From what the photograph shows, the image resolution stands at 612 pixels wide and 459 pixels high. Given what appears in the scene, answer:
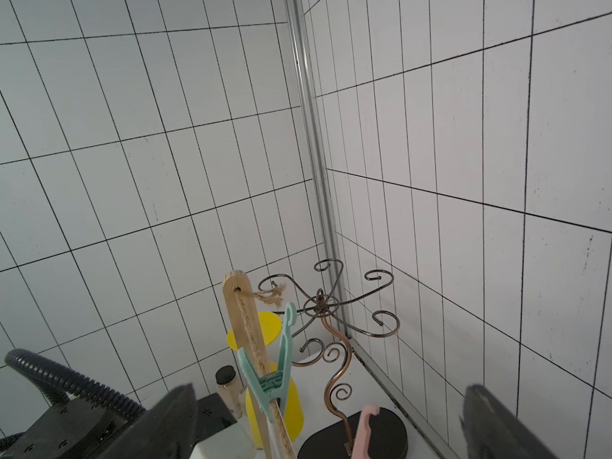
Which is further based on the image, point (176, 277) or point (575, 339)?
point (176, 277)

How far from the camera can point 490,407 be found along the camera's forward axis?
80 mm

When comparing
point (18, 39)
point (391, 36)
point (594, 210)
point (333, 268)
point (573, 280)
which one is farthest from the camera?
point (333, 268)

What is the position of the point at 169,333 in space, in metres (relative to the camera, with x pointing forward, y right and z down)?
(0.761, -0.315, 0.223)

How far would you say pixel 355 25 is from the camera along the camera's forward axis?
1.703 feet

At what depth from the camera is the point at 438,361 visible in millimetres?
552

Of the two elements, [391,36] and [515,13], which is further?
[391,36]

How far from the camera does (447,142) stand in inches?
15.69

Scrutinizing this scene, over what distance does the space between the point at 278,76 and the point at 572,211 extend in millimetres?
633

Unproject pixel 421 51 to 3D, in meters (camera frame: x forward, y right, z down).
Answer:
(0.400, 0.153, -0.221)

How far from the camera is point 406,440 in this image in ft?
1.930

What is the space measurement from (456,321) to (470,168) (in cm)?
23.2

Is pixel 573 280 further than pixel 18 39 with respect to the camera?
No

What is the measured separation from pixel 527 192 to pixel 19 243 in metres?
0.816

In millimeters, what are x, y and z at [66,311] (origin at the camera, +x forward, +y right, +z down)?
(669, -476, 153)

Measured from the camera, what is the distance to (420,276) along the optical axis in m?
0.533

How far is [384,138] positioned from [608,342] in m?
0.381

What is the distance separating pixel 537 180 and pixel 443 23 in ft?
0.664

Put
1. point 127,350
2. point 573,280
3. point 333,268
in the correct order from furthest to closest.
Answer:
point 333,268, point 127,350, point 573,280

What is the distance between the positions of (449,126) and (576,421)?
349 millimetres

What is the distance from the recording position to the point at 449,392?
54.3 centimetres

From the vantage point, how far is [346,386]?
757mm

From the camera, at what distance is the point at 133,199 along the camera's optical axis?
0.670m
